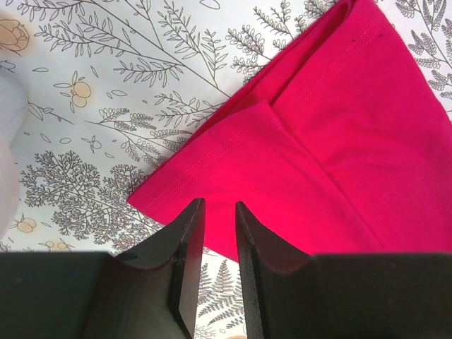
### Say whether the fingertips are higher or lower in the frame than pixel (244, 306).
Higher

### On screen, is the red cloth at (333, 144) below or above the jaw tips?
Above

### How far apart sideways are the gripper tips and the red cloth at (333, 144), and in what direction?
83 mm right

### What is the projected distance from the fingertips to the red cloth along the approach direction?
Roughly 62 mm

